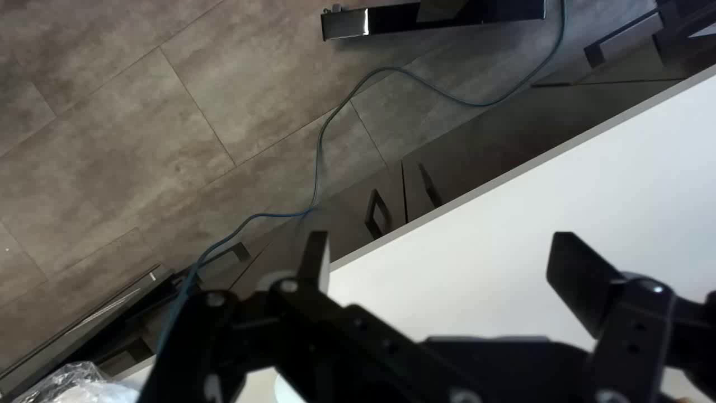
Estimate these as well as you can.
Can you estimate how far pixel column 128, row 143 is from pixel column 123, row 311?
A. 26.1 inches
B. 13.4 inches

A

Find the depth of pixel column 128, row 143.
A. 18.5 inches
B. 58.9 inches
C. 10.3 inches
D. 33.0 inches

B

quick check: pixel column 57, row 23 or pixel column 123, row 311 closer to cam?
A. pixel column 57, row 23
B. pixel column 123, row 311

B

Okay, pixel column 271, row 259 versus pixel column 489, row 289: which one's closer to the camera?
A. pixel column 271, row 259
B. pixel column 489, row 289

B

